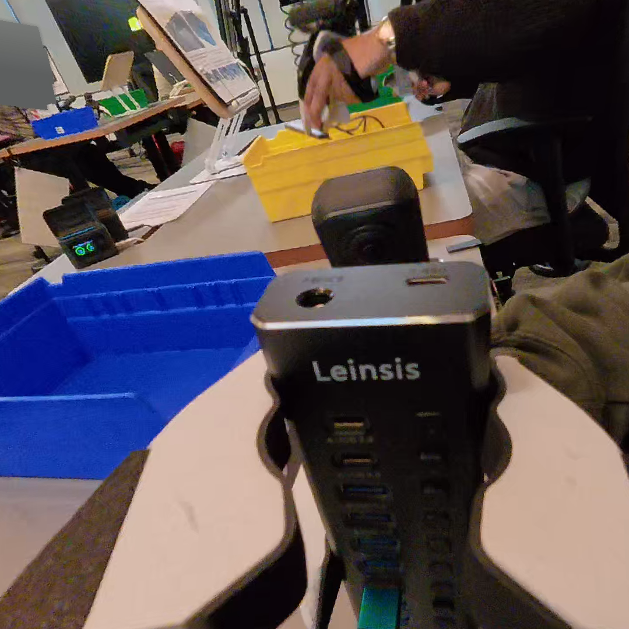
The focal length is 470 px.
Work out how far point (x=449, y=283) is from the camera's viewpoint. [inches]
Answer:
About 4 inches
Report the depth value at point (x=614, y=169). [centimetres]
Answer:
About 95 centimetres
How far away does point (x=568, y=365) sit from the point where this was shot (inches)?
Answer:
About 11 inches
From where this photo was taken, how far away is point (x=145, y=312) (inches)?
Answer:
About 22 inches
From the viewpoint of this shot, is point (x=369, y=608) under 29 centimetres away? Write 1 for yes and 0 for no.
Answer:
1
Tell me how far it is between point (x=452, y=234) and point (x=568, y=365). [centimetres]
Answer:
About 42 centimetres
